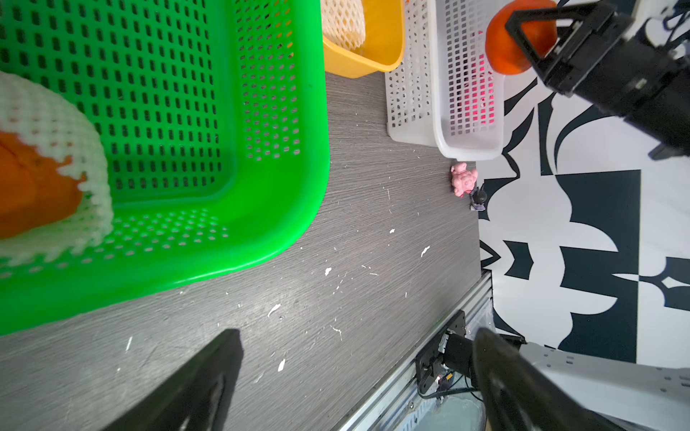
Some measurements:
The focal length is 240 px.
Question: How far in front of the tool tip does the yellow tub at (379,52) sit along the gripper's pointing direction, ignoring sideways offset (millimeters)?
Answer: 292 millimeters

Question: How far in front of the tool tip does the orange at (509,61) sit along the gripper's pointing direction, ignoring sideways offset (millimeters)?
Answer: 253 millimeters

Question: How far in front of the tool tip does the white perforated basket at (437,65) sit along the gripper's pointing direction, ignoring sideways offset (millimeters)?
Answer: 252 millimeters

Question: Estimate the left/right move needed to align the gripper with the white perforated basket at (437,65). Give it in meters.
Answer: right: 0.098 meters

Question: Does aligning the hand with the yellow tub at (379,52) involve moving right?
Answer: yes

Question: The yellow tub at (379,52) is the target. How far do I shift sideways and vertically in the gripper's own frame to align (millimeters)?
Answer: right: 36 millimeters, up: 114 millimeters

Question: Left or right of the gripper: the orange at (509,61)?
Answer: right

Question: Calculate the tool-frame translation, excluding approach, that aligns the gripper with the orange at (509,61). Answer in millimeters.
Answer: right: 180 millimeters, up: 103 millimeters

